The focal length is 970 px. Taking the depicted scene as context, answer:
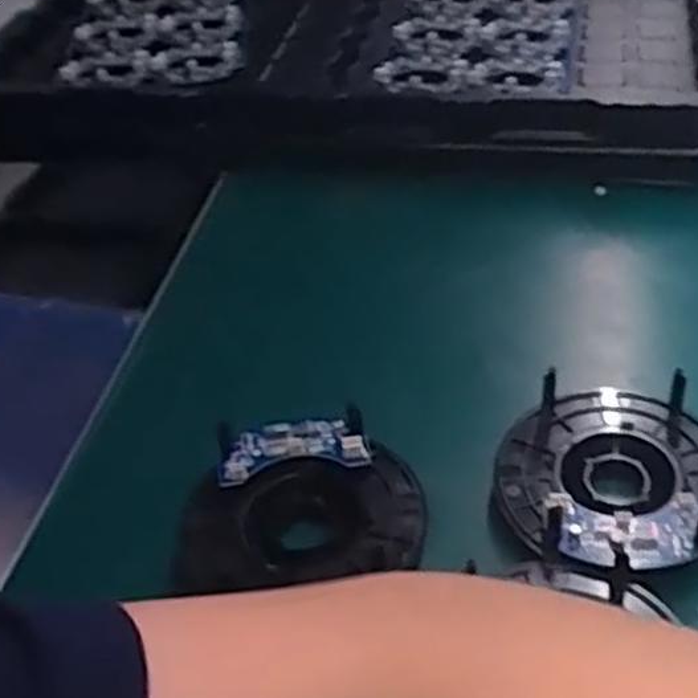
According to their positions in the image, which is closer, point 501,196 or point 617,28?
point 501,196

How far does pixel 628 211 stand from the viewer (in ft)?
1.929

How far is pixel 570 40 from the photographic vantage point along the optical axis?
695 mm

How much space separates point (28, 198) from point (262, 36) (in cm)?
70.2

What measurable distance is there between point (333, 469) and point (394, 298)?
0.293 m

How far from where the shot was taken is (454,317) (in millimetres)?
699

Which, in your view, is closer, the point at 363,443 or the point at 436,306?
the point at 363,443

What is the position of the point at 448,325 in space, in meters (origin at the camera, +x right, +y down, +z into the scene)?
(0.073, -0.017, 0.701)

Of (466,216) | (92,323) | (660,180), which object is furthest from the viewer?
(92,323)

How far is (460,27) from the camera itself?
0.709m

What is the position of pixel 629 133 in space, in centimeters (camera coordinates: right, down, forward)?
(17.1, -13.2, 57.7)

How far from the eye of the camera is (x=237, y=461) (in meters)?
0.424

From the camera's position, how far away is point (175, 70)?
708mm

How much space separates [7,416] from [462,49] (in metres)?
0.496

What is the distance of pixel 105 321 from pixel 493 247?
1.102 ft

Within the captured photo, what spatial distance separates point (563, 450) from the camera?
42.8 cm

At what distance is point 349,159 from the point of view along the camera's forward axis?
0.621m

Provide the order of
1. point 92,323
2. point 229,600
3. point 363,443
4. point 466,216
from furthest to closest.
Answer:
point 92,323 → point 466,216 → point 363,443 → point 229,600

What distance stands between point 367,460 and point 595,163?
270mm

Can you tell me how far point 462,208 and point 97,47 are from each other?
1.057 feet

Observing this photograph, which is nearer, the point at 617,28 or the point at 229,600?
the point at 229,600

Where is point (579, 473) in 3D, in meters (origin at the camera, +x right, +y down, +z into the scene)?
(0.102, 0.055, 0.421)

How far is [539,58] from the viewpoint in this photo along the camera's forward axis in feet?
2.165
